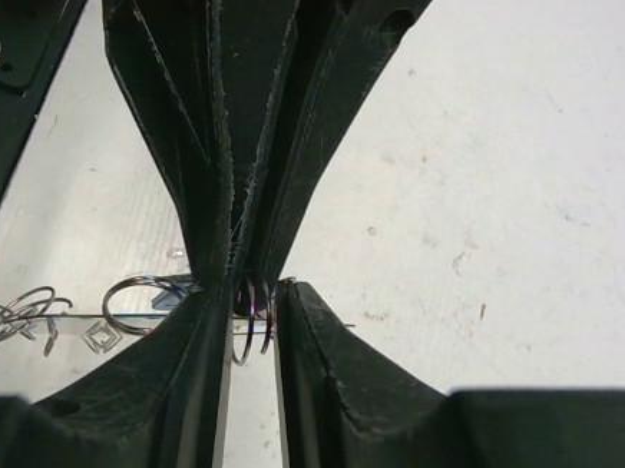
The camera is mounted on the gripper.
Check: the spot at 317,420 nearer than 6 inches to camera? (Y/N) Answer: Y
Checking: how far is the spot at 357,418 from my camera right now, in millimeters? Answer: ~71 millimeters
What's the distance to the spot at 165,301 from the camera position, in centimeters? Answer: ~38.3 centimeters
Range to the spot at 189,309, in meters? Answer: ~0.124 meters
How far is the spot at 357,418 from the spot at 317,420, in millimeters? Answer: ~26 millimeters
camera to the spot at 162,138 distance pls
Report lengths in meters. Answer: ~0.150 meters
